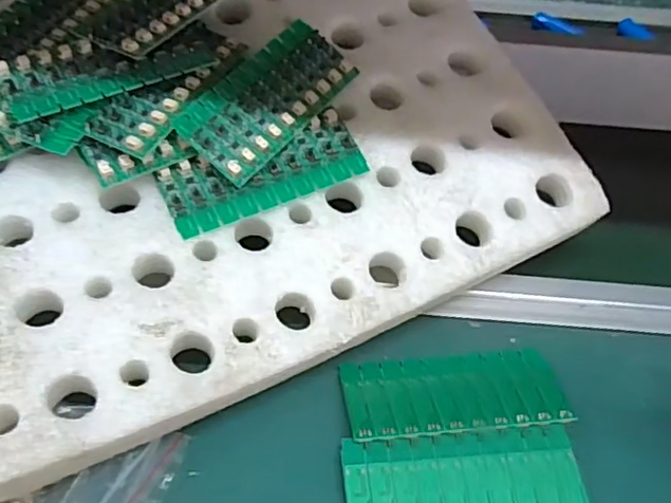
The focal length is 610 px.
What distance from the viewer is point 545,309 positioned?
460mm

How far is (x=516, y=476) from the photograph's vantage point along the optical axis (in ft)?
1.178

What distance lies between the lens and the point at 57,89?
0.401 m

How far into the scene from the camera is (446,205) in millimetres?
431

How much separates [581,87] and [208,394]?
1.918 feet

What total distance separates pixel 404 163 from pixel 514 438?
0.653 ft

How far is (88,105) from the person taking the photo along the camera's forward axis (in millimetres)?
403

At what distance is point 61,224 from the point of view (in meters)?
0.390

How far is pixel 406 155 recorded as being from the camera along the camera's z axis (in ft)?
1.463

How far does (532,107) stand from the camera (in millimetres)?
471

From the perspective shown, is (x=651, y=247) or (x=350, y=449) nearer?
(x=350, y=449)

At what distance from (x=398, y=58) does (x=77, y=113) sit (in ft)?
0.785

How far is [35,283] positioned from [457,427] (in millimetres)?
268

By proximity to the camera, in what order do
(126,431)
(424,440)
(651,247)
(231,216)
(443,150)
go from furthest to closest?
(651,247), (443,150), (231,216), (424,440), (126,431)

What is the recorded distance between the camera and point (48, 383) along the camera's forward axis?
1.083ft

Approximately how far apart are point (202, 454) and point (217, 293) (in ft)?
0.321

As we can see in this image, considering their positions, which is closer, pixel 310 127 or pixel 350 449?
pixel 350 449

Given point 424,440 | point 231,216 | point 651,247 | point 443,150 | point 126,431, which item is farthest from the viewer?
point 651,247

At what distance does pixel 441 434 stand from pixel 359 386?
6.0cm

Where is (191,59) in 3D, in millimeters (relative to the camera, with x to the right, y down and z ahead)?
(-102, -135, 436)

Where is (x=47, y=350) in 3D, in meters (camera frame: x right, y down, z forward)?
(-0.163, 0.056, 0.341)

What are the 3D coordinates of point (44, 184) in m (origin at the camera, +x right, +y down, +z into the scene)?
(-0.193, -0.044, 0.404)

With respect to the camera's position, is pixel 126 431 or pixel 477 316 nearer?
pixel 126 431
